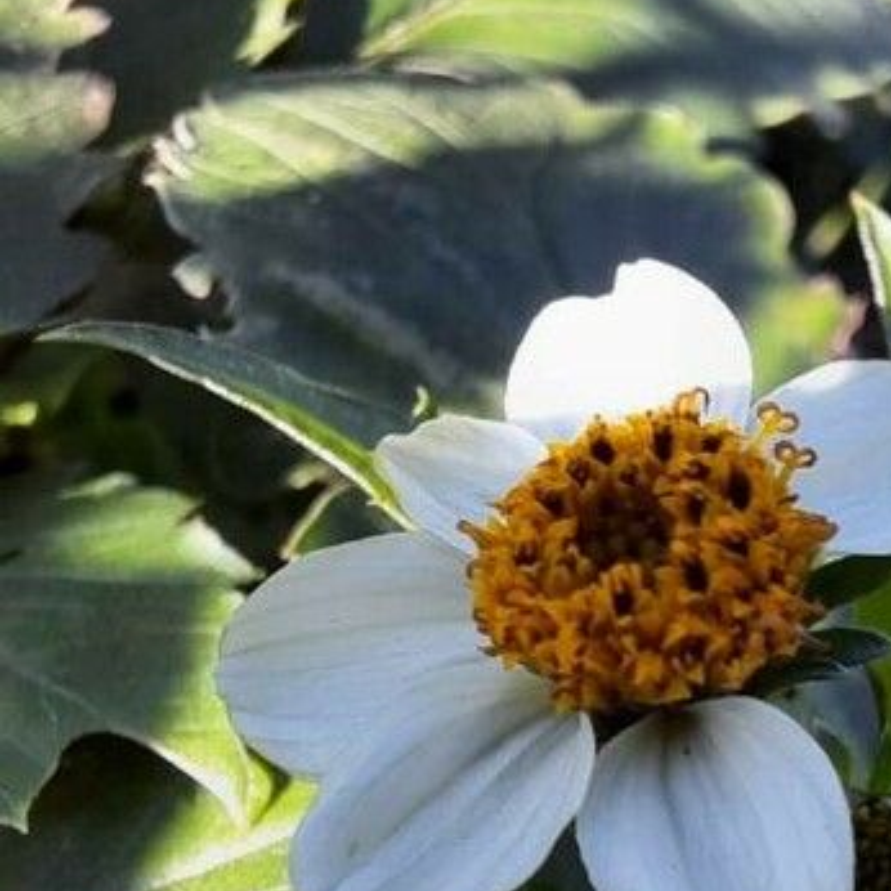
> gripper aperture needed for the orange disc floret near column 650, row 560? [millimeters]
15 millimeters
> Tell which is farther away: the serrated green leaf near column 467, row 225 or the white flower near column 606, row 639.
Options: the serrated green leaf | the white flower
the serrated green leaf
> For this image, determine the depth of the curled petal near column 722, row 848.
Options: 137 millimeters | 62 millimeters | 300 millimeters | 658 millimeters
137 millimeters
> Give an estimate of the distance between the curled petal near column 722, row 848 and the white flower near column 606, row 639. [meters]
0.010 meters
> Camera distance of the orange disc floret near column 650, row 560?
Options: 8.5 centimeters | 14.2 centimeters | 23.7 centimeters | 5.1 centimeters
14.2 centimeters
